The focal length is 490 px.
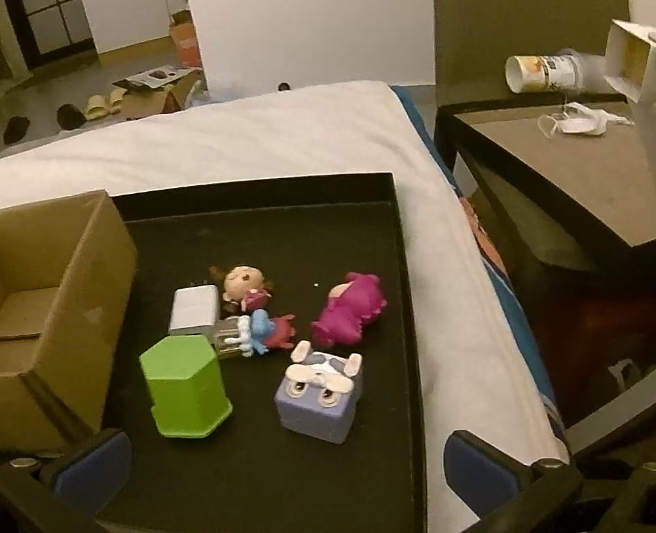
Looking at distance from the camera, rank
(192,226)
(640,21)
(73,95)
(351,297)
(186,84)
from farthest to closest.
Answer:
(73,95) > (186,84) > (640,21) > (192,226) > (351,297)

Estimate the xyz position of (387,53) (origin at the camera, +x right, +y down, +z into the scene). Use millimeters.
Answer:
(214, -738, 1570)

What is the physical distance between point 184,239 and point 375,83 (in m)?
0.400

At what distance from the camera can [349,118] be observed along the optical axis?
2.032 feet

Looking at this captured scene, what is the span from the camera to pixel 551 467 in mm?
82

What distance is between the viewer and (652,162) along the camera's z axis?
11.15 inches

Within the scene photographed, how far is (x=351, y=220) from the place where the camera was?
468 mm

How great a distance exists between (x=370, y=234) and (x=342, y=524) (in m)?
0.265

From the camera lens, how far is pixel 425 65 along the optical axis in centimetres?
160.9

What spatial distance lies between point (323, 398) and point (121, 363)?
0.580ft

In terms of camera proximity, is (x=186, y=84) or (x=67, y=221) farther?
(x=186, y=84)

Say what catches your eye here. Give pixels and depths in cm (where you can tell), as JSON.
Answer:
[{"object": "white block", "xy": [194, 310], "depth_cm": 36.5}, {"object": "green hexagonal container", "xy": [184, 388], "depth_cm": 27.3}, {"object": "small doll", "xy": [243, 283], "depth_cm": 37.4}, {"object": "low black side table", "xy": [567, 179]}, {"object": "tipped paper cup", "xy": [535, 71], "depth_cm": 66.9}, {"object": "black tray", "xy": [260, 185], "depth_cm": 48.1}]

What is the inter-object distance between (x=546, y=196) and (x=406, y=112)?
0.234m

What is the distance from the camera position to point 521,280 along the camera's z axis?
474mm

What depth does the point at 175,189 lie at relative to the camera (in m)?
0.484

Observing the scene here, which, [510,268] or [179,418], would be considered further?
[510,268]

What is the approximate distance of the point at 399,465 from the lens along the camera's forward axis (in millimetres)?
280

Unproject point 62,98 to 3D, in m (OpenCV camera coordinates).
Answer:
(-1.330, -0.897, 2.133)
